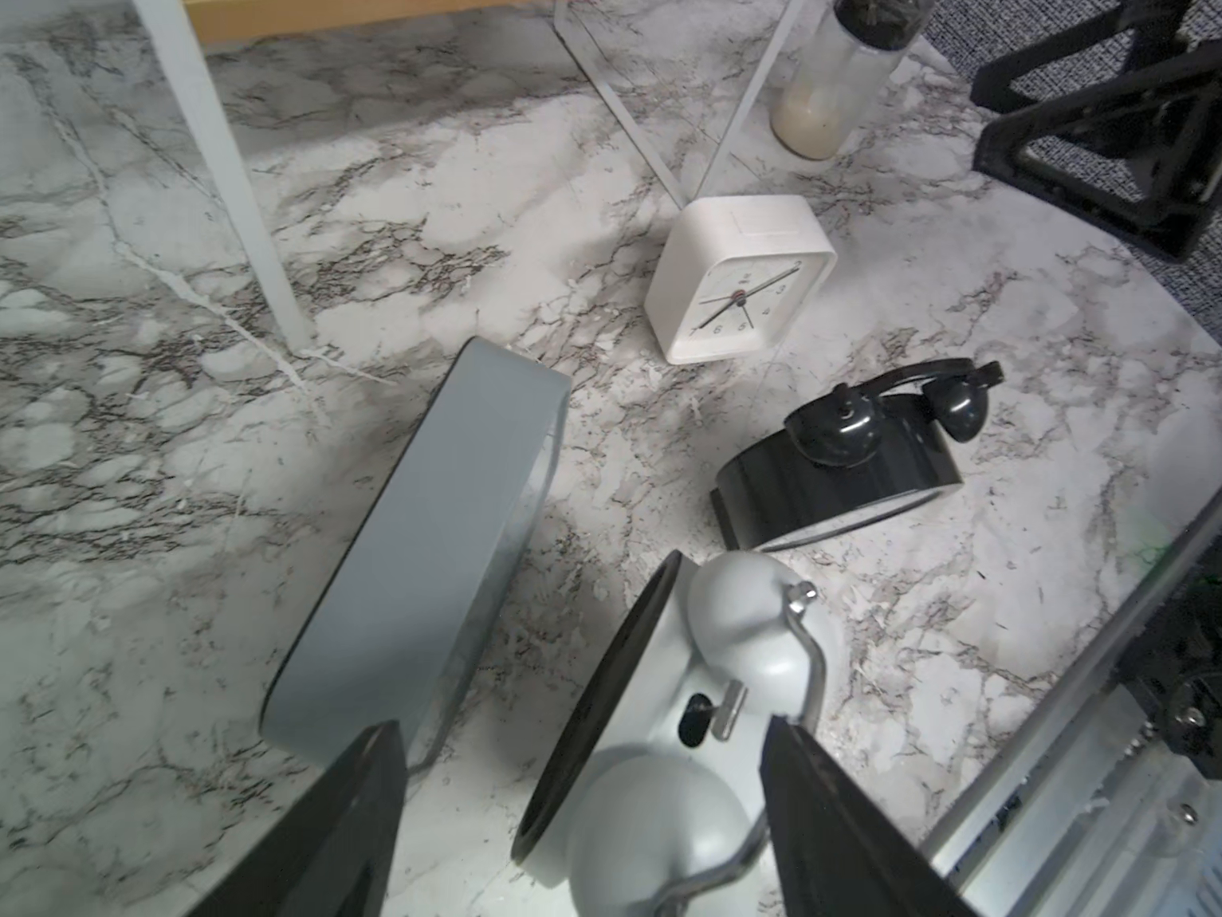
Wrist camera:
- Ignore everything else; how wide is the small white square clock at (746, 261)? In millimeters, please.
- Something like 101 millimeters.
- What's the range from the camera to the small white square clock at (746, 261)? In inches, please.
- Its depth is about 10.6 inches.
